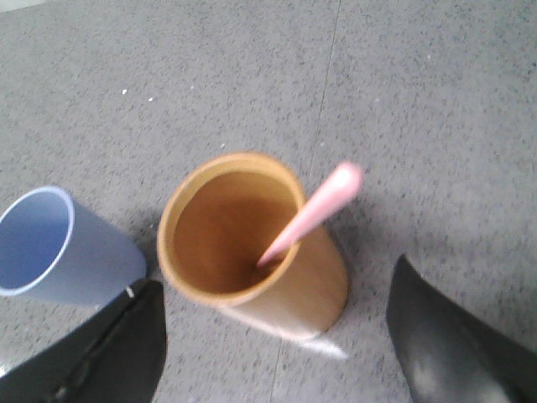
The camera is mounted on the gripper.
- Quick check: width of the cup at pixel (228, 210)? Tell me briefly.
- Something like 7.9 cm.
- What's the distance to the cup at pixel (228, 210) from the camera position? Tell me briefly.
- Maybe 26.4 cm.
